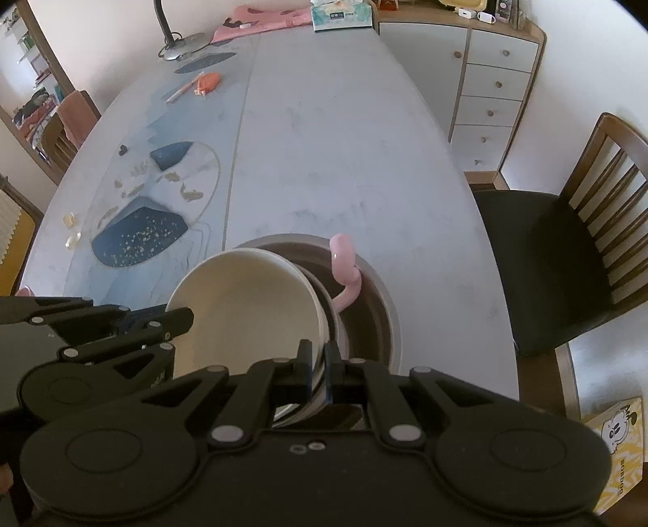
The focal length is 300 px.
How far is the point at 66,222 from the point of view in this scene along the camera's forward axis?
16.12 inches

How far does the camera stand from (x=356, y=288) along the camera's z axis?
23.0 centimetres

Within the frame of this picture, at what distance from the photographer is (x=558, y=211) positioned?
665 millimetres

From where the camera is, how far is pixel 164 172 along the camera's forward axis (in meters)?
0.43

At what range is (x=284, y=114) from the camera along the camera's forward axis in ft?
1.48

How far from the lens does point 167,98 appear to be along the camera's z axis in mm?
566

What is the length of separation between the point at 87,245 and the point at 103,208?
74 mm

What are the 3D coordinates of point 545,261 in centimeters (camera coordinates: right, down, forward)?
(57.4, -3.8, 60.4)

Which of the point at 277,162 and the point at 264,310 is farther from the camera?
the point at 277,162

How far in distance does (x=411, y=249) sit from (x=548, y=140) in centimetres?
99.3

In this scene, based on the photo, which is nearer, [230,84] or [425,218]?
[425,218]

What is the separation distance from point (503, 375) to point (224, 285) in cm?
26.2

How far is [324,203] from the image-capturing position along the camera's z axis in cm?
35.3

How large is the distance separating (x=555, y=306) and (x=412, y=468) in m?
0.75

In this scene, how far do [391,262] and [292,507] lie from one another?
28.8 cm

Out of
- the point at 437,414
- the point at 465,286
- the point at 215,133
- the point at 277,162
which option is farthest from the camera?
the point at 215,133

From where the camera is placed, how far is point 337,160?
1.256 feet

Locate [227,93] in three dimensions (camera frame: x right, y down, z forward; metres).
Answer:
(-0.186, -0.377, 0.520)

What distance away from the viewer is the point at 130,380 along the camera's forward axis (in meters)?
0.10

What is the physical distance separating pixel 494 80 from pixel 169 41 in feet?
3.73

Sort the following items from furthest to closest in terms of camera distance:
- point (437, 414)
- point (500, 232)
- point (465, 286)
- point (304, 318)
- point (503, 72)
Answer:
point (503, 72), point (500, 232), point (465, 286), point (304, 318), point (437, 414)

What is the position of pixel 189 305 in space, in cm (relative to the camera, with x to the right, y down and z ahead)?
(-8.6, 1.9, 18.9)

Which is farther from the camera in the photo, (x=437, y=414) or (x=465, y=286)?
(x=465, y=286)
